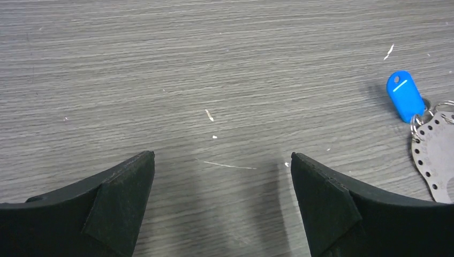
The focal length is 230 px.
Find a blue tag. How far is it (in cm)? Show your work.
Pixel: (401, 87)
Opposite edges: (393, 102), (417, 89)
Span in the image = √((417 − 393)² + (102 − 89)²) = 27 px
Physical span ≈ 2.1 cm
Depth = focal length × physical span / span in the image = 230 × 2.1 / 27 = 17.9 cm
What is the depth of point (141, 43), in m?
0.198
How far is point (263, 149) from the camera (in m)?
0.172
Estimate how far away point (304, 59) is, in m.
0.209
